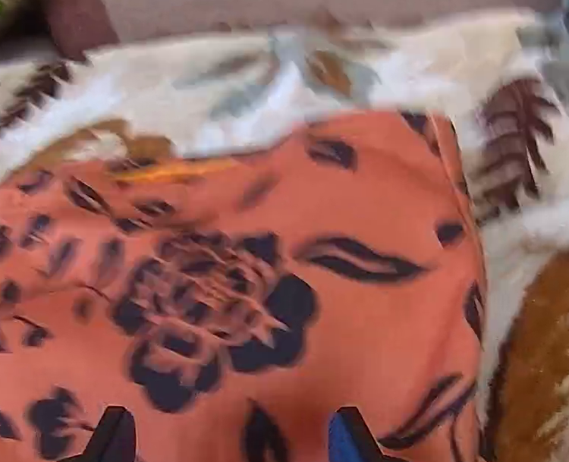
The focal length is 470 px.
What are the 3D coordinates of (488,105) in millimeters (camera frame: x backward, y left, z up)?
(-245, -119, 74)

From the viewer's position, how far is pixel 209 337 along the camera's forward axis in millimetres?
146

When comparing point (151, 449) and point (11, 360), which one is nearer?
point (151, 449)

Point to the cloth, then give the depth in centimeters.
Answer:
(144, 334), 15.4 centimeters

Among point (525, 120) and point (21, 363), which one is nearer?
point (21, 363)

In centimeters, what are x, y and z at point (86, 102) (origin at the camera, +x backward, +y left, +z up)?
(-34.3, 15.6, 10.8)

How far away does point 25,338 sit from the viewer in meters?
0.16

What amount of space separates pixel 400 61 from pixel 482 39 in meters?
0.07

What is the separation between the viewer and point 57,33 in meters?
0.46

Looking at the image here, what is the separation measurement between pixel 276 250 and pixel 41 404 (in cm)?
10.4

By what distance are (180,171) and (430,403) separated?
0.550ft

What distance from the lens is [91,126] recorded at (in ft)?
1.05

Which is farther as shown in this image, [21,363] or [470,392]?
[21,363]

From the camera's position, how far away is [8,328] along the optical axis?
0.17 meters

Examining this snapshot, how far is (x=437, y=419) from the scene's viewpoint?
120mm

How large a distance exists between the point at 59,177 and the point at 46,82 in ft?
0.61

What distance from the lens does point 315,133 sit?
8.20 inches

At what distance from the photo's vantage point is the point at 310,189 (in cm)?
18.0
